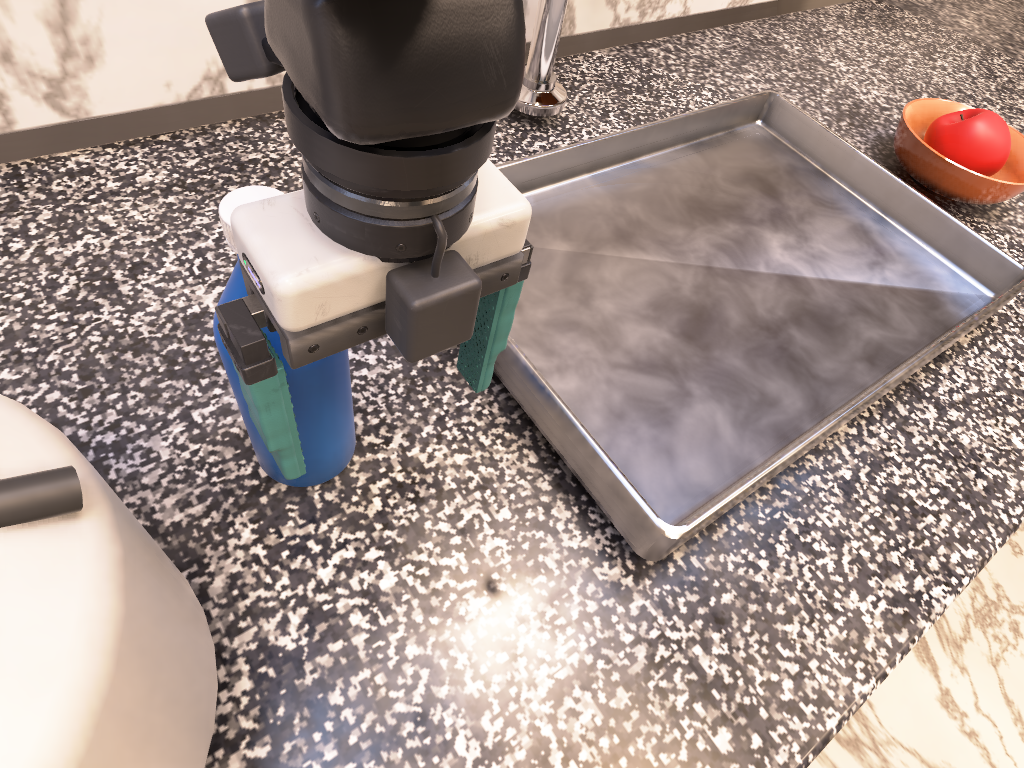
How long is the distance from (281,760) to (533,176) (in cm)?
53.7

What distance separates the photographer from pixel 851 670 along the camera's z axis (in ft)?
1.38

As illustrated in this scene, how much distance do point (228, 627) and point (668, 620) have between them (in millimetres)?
287

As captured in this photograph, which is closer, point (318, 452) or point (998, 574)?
point (318, 452)

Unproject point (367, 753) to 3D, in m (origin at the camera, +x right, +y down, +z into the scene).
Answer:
(-0.083, 0.211, 0.347)

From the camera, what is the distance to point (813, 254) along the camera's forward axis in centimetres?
66.3

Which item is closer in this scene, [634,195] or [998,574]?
[634,195]

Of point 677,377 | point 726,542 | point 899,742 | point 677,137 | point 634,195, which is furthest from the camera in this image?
point 899,742

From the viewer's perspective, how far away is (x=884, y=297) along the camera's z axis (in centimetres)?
64.0

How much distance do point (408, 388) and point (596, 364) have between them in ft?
0.53

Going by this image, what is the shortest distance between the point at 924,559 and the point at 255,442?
512mm

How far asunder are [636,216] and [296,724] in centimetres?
54.6

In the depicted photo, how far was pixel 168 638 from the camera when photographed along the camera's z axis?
0.25m

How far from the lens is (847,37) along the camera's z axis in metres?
1.09

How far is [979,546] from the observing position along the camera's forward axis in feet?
1.63

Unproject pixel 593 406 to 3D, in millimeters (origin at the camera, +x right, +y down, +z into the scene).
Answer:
(66, 18, 494)

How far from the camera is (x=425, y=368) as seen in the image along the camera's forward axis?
0.51m

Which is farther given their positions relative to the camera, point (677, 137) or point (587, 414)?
point (677, 137)

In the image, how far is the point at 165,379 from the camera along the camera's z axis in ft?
1.52

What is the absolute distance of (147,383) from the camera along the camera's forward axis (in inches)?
18.11

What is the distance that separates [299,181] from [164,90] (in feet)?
0.45

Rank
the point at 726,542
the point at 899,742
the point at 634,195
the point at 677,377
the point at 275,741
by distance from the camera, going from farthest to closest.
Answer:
the point at 899,742, the point at 634,195, the point at 677,377, the point at 726,542, the point at 275,741

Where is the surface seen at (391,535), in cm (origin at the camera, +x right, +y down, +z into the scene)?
(-8.4, 10.6, 42.3)
